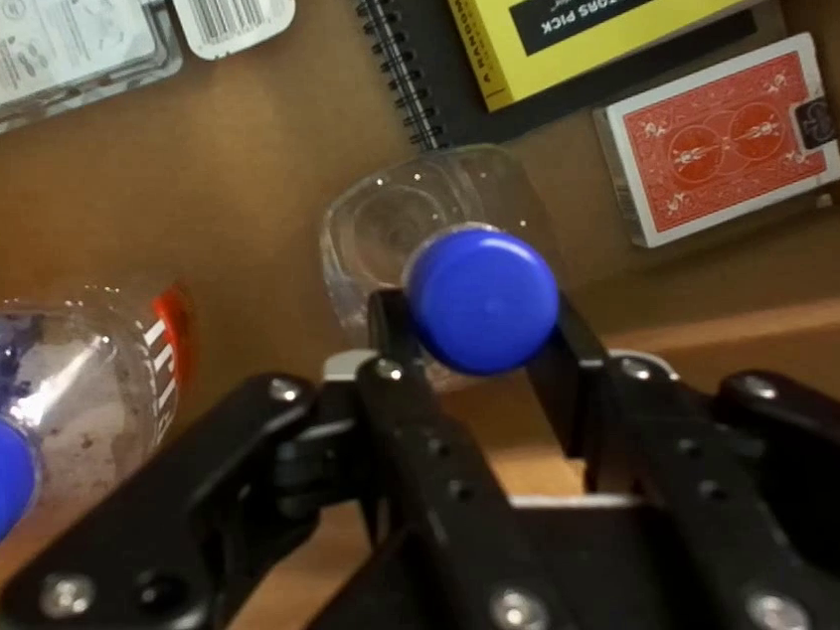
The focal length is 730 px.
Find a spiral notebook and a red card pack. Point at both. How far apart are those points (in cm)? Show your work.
Spiral notebook: at (420, 78), depth ≈ 31.1 cm
Red card pack: at (726, 139), depth ≈ 31.4 cm
Gap in the image plane ≈ 13.4 cm
Depth gap = 31.4 - 31.1 = 0.3 cm
Straight-line distance = √(gap in the image plane² + depth gap²) = √(13.4² + 0.3²) = 13.4 cm
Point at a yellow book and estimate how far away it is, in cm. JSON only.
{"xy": [577, 8], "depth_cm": 28.2}
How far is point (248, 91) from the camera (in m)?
0.31
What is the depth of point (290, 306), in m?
0.33
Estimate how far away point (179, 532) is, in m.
0.09
